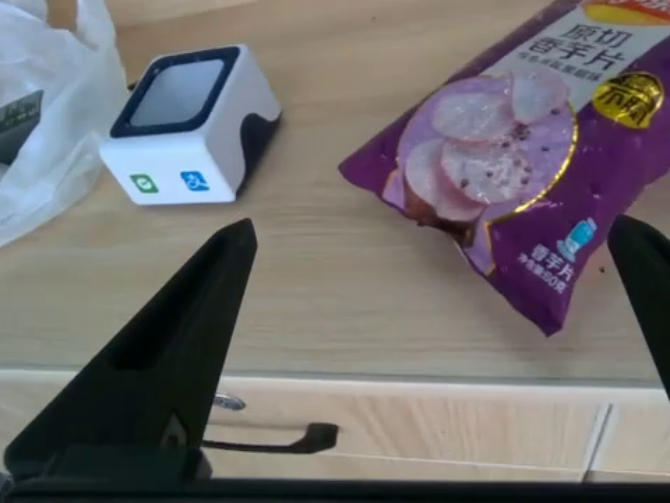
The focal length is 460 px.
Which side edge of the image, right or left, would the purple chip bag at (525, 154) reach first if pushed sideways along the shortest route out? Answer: right
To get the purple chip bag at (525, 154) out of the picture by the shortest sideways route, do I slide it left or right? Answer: right
